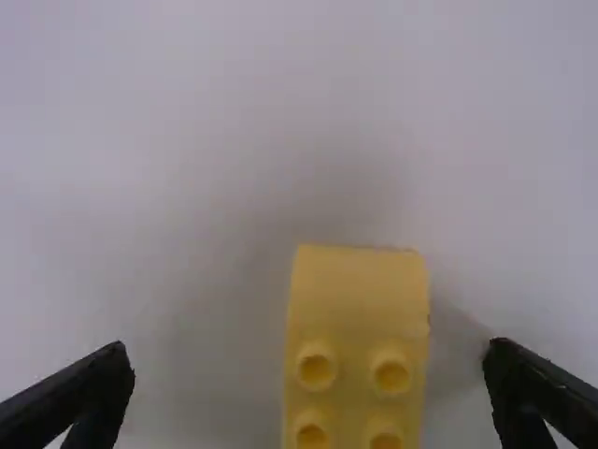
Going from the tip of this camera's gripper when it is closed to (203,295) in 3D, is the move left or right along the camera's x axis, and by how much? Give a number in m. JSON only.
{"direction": "left", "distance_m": 0.030}

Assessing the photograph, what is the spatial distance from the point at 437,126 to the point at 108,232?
0.315 feet

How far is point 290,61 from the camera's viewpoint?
0.095 metres

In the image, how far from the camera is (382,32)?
9.2 cm

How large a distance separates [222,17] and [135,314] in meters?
0.087

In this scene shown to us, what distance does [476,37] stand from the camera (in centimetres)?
9.0

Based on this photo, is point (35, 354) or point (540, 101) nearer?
point (540, 101)

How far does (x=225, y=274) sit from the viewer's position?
0.339 ft

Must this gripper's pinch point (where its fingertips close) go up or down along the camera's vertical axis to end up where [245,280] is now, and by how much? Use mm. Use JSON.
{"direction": "up", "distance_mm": 20}

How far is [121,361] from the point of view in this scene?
0.296 ft

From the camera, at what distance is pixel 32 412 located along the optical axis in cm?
6.2

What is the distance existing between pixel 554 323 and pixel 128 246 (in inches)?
4.71

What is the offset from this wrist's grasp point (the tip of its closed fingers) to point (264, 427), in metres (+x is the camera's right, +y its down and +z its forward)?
(-0.013, 0.025, 0.013)

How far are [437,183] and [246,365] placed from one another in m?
0.074

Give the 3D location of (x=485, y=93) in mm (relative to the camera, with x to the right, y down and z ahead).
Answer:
(45, -34, 91)

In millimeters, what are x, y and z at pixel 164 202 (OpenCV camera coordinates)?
(-40, -7, 103)

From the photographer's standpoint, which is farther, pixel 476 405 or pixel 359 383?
pixel 476 405

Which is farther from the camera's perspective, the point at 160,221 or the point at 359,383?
the point at 160,221

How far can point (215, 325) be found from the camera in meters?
0.105

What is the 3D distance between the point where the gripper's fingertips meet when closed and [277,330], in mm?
14

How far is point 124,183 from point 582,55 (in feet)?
0.406

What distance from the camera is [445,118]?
3.66 inches

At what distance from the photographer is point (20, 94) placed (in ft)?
0.339

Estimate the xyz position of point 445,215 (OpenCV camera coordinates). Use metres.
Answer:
(0.036, -0.003, 0.096)
